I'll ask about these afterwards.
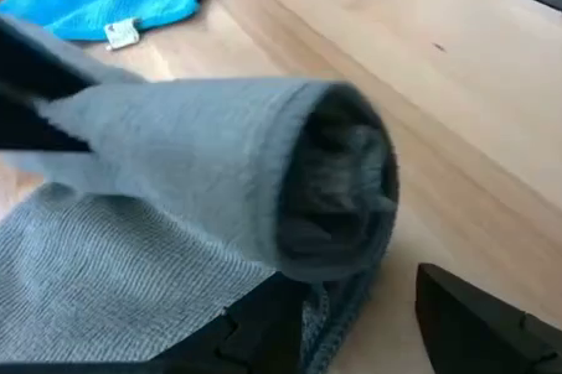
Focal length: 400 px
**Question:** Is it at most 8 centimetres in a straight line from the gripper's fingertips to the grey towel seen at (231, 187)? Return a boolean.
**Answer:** true

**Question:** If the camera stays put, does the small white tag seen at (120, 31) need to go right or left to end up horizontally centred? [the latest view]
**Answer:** right

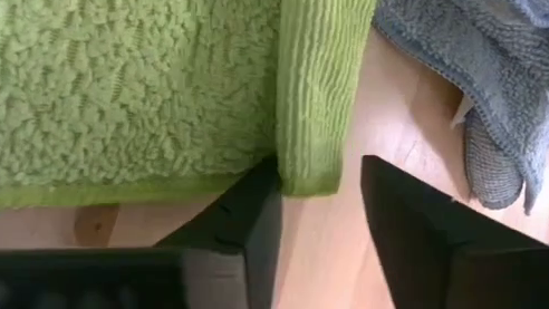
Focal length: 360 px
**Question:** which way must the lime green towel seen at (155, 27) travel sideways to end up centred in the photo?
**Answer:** right

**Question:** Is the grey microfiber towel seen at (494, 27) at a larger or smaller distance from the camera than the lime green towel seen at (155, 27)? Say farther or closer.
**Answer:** farther

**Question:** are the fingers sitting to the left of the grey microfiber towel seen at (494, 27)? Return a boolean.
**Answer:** true

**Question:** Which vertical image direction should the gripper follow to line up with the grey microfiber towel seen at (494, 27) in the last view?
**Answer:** up

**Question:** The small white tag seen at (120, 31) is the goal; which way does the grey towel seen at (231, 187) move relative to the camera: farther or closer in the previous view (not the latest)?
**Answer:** farther

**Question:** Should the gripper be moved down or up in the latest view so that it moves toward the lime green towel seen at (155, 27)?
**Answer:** up

